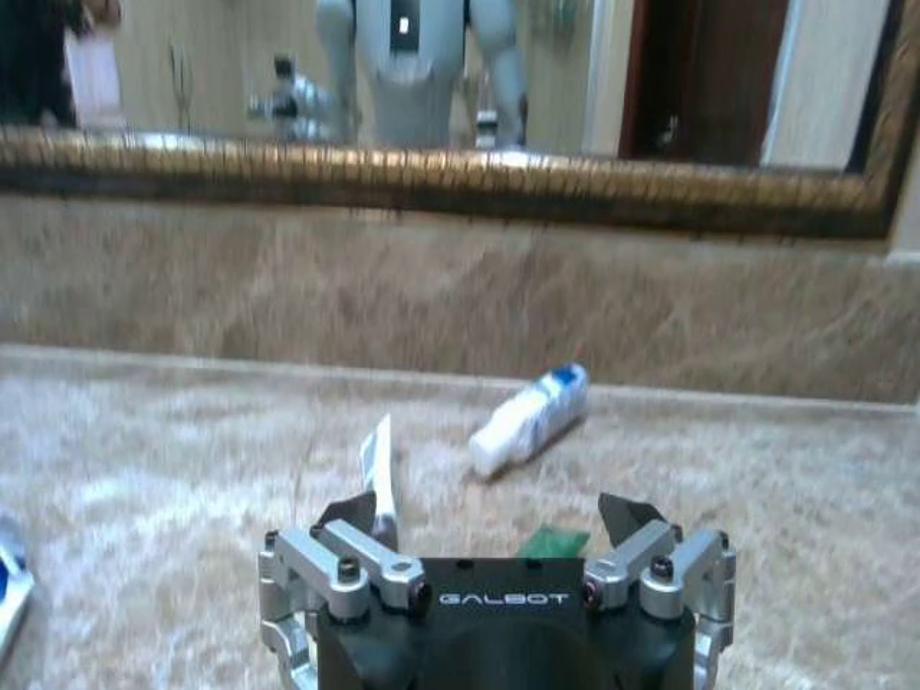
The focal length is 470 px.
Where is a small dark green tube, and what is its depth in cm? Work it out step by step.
Pixel: (548, 541)
Endpoints: (526, 541), (587, 541)
Size in the image = 587 - 526 = 61 px
True size ≈ 4.0 cm
Depth = focal length · true size / size in the image = 470 · 4.0 / 61 = 30.8 cm
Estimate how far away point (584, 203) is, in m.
0.454
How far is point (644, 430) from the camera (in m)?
0.436
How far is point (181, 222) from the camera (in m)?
0.477
